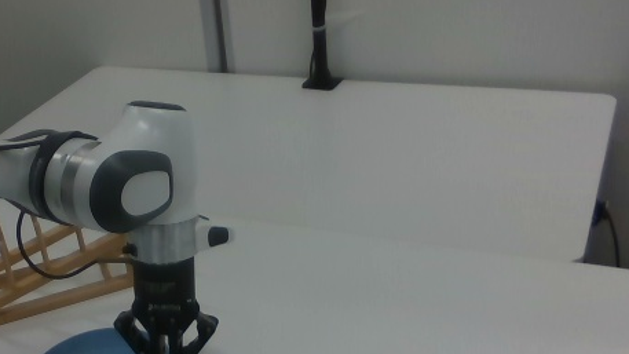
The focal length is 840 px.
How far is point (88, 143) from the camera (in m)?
0.882
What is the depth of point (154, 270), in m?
0.967
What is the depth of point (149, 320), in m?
1.011
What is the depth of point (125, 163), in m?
0.858
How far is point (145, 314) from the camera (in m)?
1.019
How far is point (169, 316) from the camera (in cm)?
100.8
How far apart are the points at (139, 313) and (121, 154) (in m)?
0.235
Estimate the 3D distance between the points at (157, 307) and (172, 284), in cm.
5.2
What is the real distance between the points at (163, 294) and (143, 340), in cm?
10.2
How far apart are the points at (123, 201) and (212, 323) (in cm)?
22.8
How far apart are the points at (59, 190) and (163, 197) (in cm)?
11.0
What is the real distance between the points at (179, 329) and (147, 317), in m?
0.042
